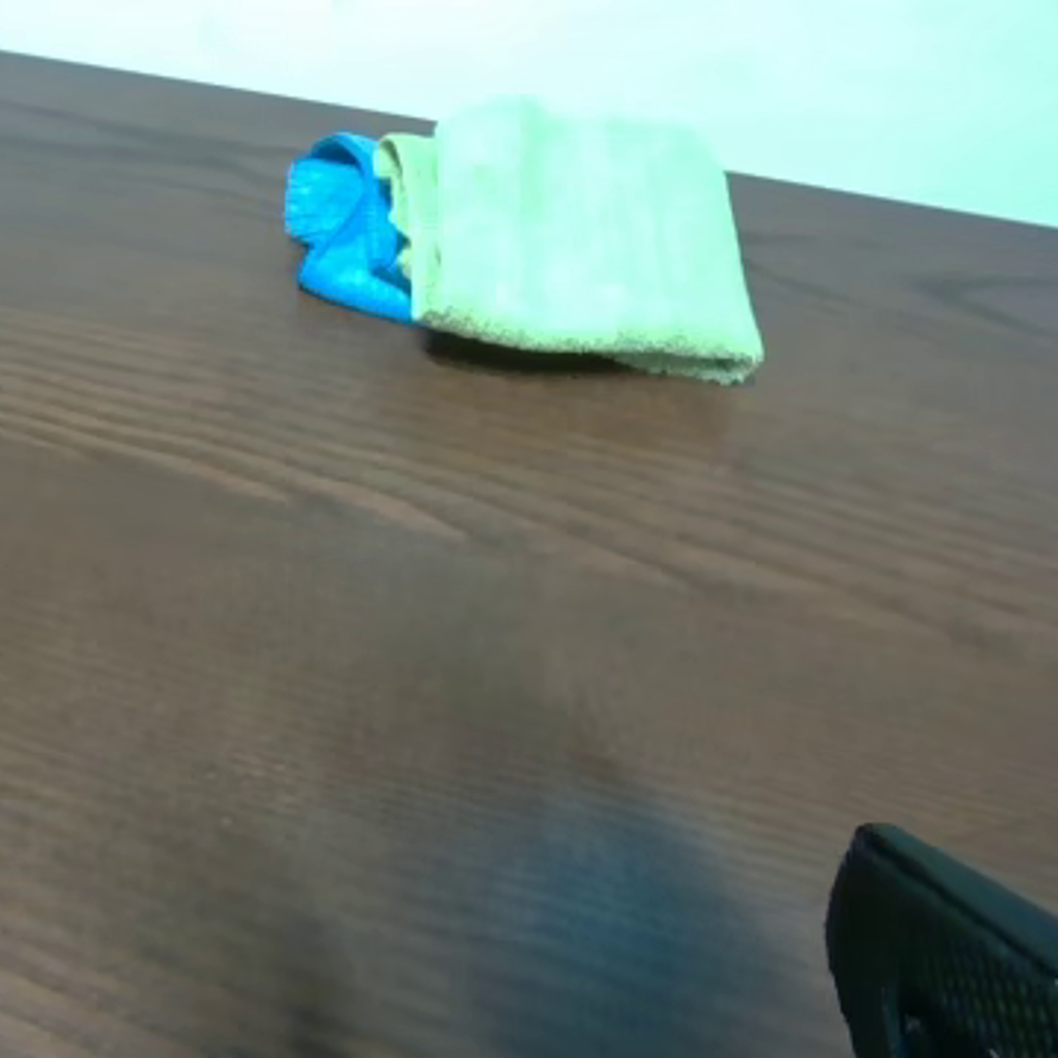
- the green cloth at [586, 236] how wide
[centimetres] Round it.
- ~14 centimeters
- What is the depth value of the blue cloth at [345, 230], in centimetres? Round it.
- ~42 centimeters
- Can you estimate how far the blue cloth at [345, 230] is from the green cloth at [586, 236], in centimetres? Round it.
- ~11 centimeters
